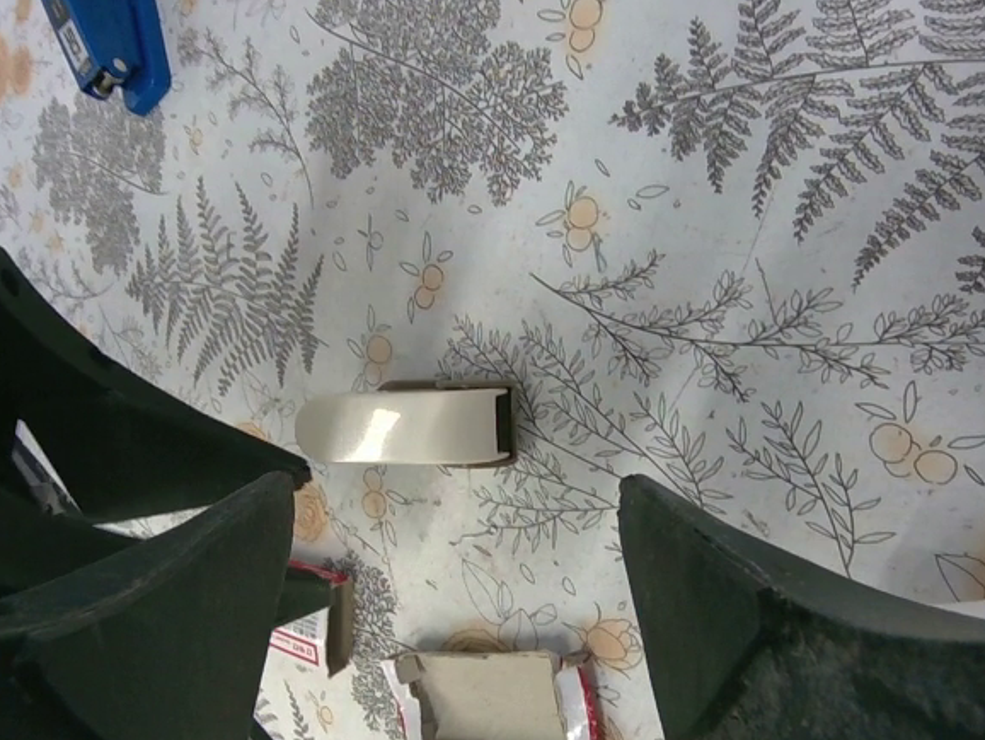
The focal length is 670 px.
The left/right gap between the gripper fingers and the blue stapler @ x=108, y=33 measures 0.167 meters left.
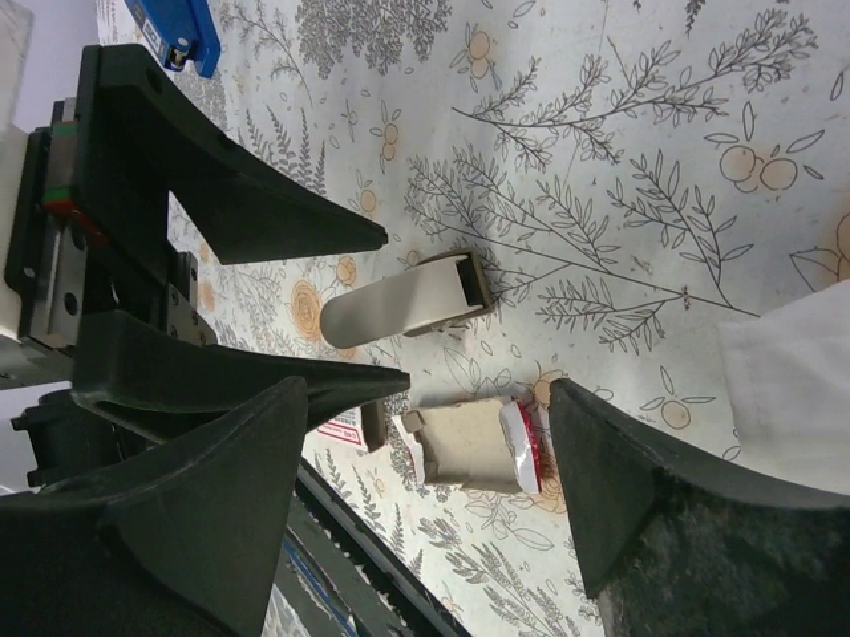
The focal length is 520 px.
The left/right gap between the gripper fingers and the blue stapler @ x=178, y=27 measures 0.170 meters left.
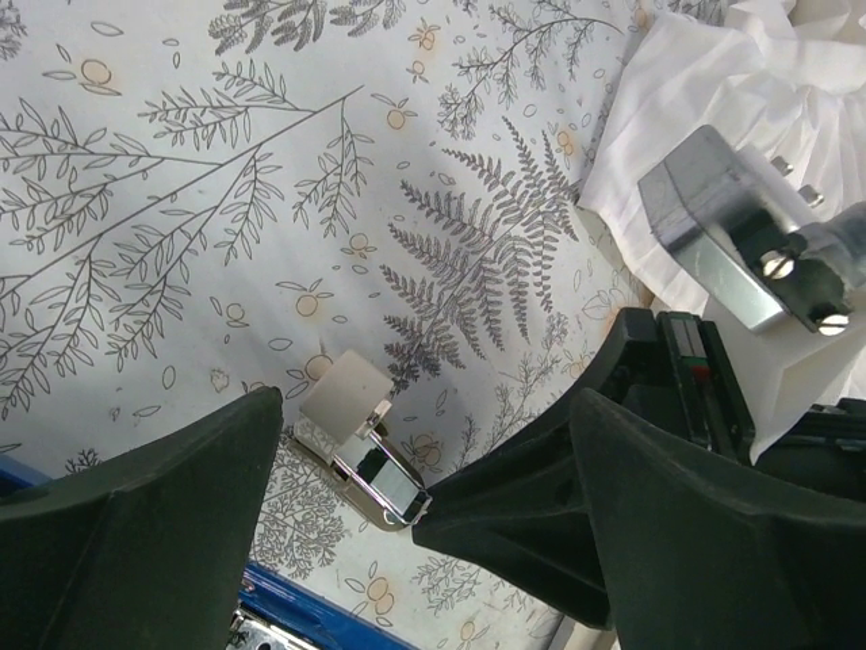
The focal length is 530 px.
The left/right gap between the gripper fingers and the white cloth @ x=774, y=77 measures 0.211 meters right.
